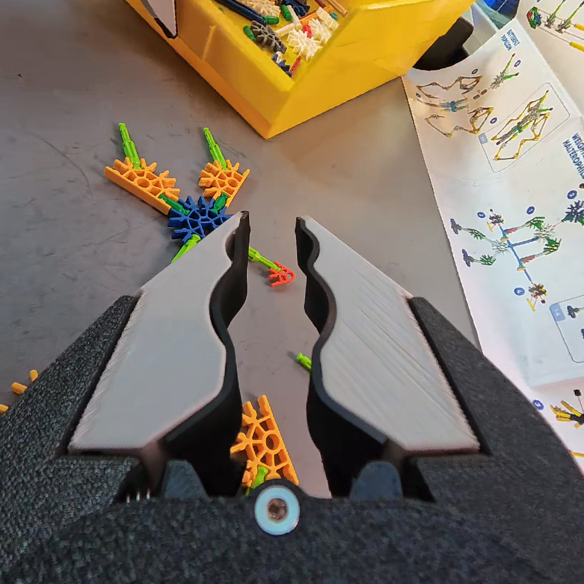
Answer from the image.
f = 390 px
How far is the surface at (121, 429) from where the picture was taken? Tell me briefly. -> The depth is 6.7 centimetres.
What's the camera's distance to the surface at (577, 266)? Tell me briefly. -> 26.8 centimetres from the camera.
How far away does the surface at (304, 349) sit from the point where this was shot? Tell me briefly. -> The depth is 20.0 centimetres.
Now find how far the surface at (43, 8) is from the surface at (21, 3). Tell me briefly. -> About 1.1 centimetres.
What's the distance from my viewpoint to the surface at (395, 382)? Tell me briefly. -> 7.7 centimetres, roughly.
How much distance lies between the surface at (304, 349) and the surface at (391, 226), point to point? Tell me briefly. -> About 12.9 centimetres.
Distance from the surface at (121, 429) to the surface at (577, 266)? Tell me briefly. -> About 30.1 centimetres.
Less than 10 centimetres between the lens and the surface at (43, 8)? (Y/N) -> N
